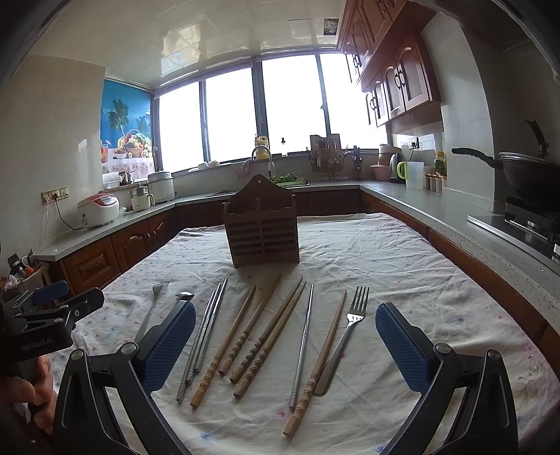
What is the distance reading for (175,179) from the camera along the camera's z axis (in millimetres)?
2122

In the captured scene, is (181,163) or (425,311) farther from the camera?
(181,163)

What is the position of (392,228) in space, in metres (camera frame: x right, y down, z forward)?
(0.315, -0.033, 0.573)

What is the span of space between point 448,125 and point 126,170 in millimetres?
2558

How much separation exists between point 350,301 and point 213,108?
248.4 centimetres

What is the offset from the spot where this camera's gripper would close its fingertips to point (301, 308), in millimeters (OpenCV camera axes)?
(23, 61, 169)

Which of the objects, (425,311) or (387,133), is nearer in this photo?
(425,311)

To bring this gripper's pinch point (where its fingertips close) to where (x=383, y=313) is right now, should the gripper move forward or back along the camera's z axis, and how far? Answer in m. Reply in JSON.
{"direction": "back", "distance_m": 0.033}

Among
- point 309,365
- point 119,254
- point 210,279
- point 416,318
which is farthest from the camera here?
point 119,254

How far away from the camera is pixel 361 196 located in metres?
1.34

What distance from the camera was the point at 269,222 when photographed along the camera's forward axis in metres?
0.42

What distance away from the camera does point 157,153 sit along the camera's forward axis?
7.027ft

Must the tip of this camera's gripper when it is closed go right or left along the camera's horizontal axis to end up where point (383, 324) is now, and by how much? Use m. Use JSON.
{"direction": "right", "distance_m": 0.049}

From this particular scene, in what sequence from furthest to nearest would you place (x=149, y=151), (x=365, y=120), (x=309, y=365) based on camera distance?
(x=149, y=151)
(x=365, y=120)
(x=309, y=365)

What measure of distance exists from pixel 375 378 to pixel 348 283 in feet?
0.63

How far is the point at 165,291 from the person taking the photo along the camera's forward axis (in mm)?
366

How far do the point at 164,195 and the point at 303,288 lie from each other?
1934 mm

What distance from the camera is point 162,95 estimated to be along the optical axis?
1.93 meters

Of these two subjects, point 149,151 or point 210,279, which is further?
point 149,151

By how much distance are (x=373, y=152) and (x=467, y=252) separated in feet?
6.14

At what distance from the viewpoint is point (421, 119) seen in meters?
1.05

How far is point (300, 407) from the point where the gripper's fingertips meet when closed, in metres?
0.11

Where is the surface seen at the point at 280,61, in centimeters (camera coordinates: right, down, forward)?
(-4.9, -194.1, 175.1)

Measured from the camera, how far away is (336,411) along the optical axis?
140 mm

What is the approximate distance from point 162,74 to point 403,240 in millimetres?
2830

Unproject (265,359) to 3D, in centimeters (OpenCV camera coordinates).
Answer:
(-2.1, 13.2, 21.3)

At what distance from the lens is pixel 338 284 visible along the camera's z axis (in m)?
0.35
